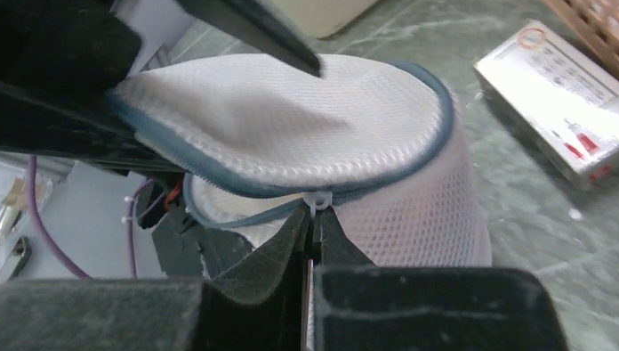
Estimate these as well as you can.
- Depth-wise, point (385, 22) or point (43, 141): which comes first?
- Point (43, 141)
- Depth to point (180, 135), please. [cm] A rough figure will do. Write numbers in words.
- Fourteen centimetres
- Looking at this photo, is point (463, 116) or point (377, 44) farther from where the picture was taken?
- Point (377, 44)
- What is the distance between the camera and point (217, 85) in cm? A rough figure will do. Write numbers in words.
- Eighteen centimetres
- What's the camera's distance to point (341, 53) in cm? A rough figure will do. Write numbers in words.
- Forty-three centimetres
